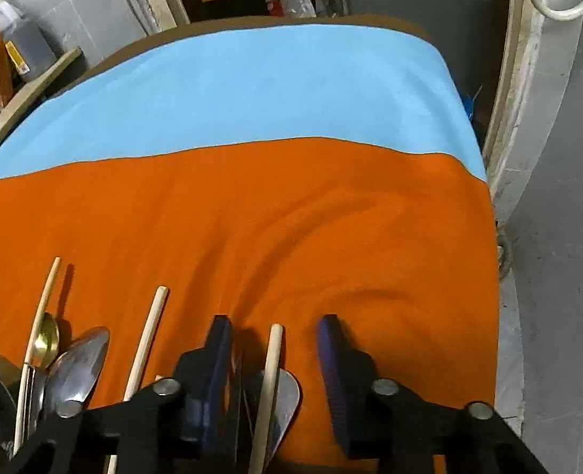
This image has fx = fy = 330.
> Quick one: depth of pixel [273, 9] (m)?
1.189 metres.
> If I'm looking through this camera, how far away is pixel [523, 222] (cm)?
76.6 centimetres.
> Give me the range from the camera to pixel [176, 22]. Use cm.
53.2 centimetres.
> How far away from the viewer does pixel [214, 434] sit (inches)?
2.7 inches.
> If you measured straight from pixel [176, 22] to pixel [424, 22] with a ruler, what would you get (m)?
0.691 metres.
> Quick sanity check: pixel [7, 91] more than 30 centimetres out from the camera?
Yes.
